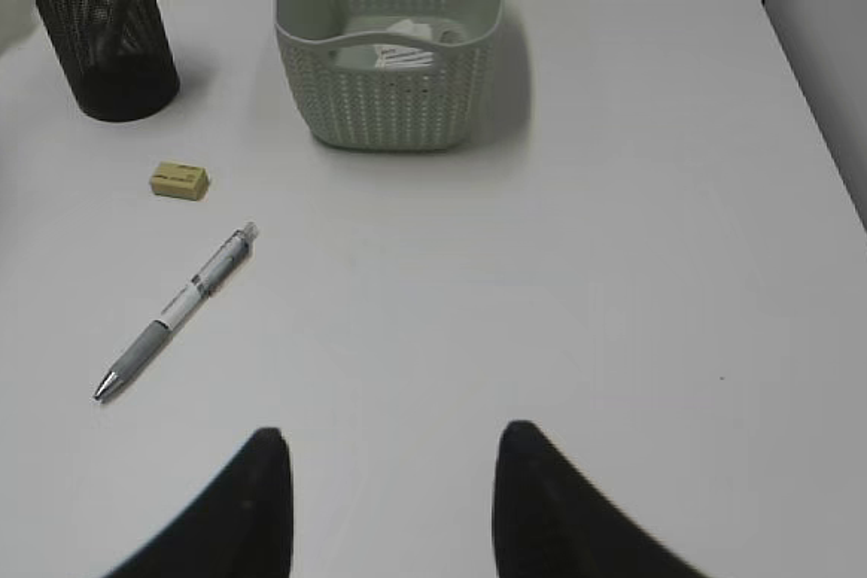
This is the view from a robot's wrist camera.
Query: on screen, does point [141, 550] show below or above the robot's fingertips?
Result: below
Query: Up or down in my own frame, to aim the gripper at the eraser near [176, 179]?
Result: down
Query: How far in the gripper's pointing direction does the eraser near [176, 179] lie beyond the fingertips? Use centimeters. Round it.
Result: 39
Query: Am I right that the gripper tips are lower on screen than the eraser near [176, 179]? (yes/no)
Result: yes
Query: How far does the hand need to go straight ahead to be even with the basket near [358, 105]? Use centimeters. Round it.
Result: 40
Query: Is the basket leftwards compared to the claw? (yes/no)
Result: yes
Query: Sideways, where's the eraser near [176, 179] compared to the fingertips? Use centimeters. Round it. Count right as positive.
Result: -14
